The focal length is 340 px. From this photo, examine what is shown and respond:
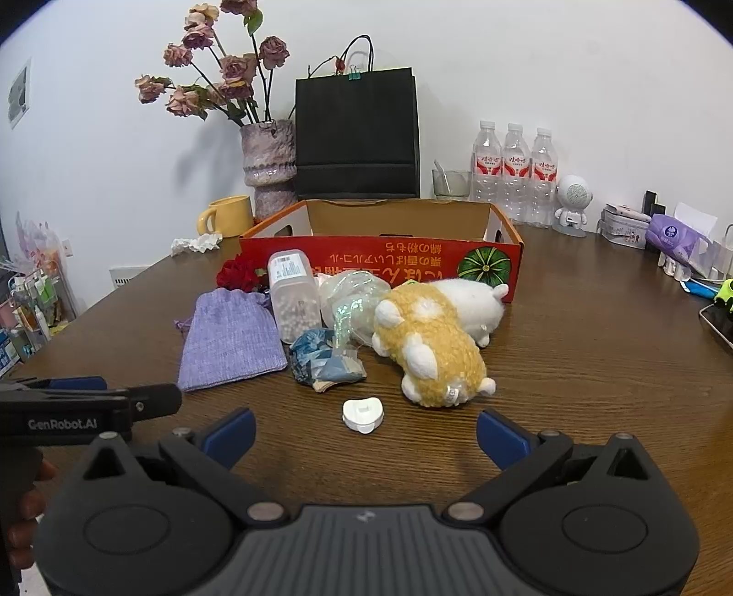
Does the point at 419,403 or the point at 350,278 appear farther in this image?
the point at 350,278

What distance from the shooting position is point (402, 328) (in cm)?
24.1

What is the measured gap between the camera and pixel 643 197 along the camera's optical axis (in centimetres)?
57.9

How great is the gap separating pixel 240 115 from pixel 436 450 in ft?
2.486

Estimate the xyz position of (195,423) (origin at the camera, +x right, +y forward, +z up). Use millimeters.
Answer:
(-132, 231, -72)

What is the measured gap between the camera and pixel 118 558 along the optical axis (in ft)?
0.111

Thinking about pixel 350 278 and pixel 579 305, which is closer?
pixel 350 278

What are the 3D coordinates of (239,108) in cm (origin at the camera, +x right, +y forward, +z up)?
(-29.2, 62.0, 50.8)

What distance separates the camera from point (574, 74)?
487 millimetres

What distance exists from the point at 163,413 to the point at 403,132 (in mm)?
619

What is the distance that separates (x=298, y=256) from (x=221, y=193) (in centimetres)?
70.3

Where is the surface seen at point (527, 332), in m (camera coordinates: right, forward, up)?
(0.160, 0.316, -0.002)

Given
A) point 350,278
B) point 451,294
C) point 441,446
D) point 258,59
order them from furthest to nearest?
point 258,59, point 350,278, point 451,294, point 441,446

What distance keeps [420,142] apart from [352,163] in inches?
7.00

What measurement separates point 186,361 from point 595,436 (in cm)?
34.4

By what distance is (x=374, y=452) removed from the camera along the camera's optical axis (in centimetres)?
20.8

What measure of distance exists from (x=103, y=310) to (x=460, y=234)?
60.5 centimetres

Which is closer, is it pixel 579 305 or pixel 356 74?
pixel 579 305

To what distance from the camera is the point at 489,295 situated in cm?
27.2

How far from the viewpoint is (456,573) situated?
0.040 m

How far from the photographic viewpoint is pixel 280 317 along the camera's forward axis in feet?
0.981

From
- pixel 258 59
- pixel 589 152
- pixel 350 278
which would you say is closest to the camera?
pixel 350 278

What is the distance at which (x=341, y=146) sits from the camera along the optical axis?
62.3 cm
